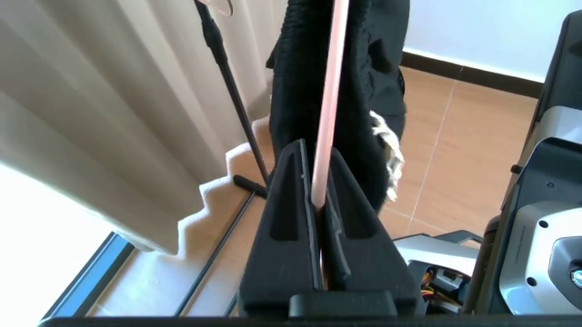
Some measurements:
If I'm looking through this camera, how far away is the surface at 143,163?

85 centimeters

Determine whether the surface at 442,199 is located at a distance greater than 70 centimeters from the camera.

yes

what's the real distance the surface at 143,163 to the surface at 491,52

156 centimeters

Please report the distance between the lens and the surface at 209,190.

135 centimeters

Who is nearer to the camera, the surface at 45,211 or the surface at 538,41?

the surface at 45,211

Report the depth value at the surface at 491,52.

138 centimeters

